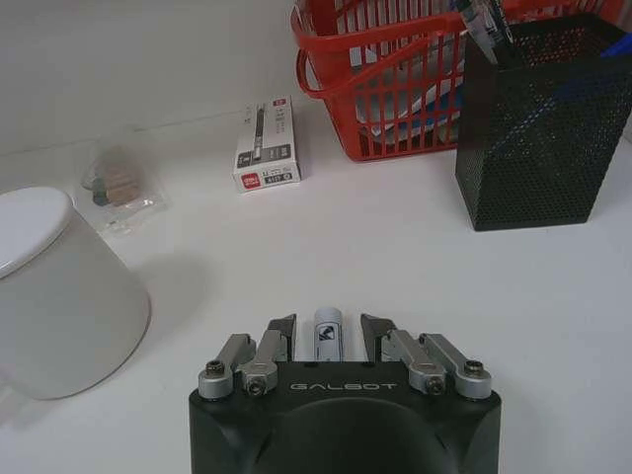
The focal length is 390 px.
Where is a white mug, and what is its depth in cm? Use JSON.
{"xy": [57, 285], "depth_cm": 19.5}
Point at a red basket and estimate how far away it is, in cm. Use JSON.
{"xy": [391, 93], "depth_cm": 29.7}
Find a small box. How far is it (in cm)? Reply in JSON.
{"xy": [268, 147], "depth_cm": 36.0}
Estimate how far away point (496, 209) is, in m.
0.25
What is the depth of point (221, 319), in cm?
25.1
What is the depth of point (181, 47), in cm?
43.3
